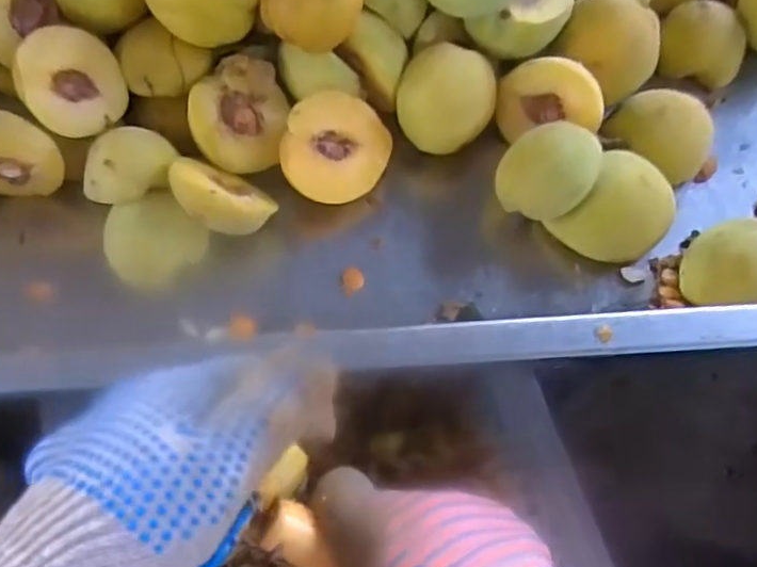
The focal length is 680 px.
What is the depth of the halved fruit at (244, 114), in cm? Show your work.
Edges: (239, 53), (240, 175)
Real span ≈ 7.4 cm
Span in pixels = √((240 - 239)² + (175 - 53)²) = 122 px
Depth = focal length · real span / span in pixels = 680 · 7.4 / 122 = 41.2 cm
